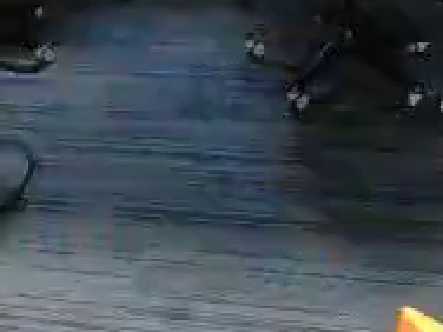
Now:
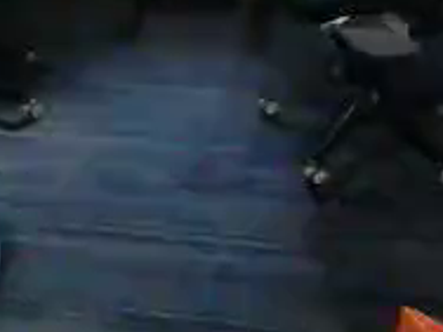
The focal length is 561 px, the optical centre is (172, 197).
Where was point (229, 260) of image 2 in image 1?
[225, 167]
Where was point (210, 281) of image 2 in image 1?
[209, 183]
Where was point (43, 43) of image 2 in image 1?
[50, 2]
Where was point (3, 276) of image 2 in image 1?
[32, 182]
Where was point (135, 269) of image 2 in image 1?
[144, 176]
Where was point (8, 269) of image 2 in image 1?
[35, 177]
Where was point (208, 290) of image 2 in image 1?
[208, 190]
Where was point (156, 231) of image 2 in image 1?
[161, 148]
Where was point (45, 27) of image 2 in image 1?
out of view
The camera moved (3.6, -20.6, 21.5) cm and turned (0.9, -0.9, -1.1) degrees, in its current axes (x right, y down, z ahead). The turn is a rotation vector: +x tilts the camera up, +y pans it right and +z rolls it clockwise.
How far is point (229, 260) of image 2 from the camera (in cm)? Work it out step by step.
Same point in image 1: (225, 167)
Lens distortion: small
With the camera's turn undone = (225, 167) rotated by (-0.9, 0.9, 1.1) degrees = (234, 177)
Parallax in y = 177 - 260 = -83 px
Pixels from centre = 177 - 197 = -20 px
Depth = (focal length × move down - pixels from centre × move ahead) / parallax = (561 × (-20.6) - (-20) × 21.5) / (-83) = (-11556.6 - (-430)) / (-83) = -11126.6 / (-83) = 134.1 cm
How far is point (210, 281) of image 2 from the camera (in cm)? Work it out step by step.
Same point in image 1: (209, 183)
Lens distortion: small
With the camera's turn undone = (209, 183) rotated by (-0.9, 0.9, 1.1) degrees = (218, 193)
Parallax in y = 193 - 281 = -88 px
Pixels from centre = 193 - 197 = -4 px
Depth = (focal length × move down - pixels from centre × move ahead) / parallax = (561 × (-20.6) - (-4) × 21.5) / (-88) = (-11556.6 - (-86)) / (-88) = -11470.6 / (-88) = 130.3 cm
